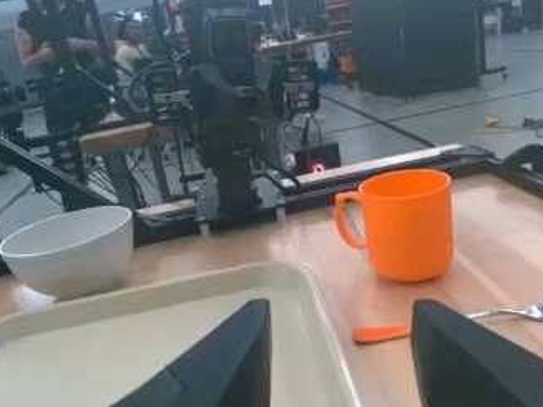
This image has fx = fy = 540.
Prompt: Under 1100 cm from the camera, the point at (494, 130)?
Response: Yes

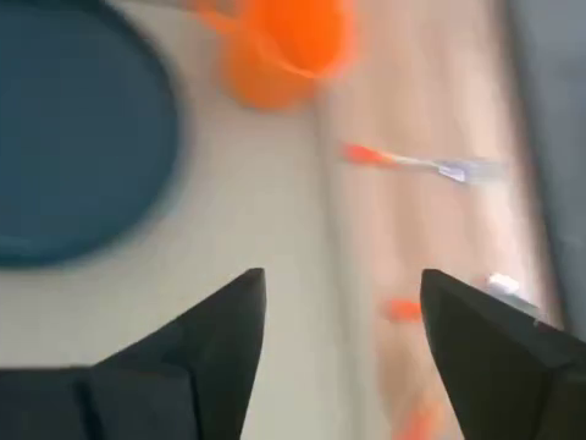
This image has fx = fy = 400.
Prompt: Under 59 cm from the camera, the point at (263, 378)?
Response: Yes

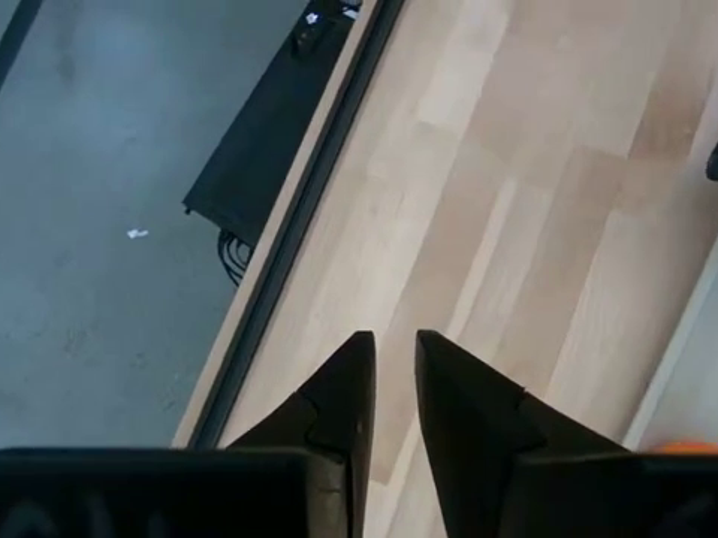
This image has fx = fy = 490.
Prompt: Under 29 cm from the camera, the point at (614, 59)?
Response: No

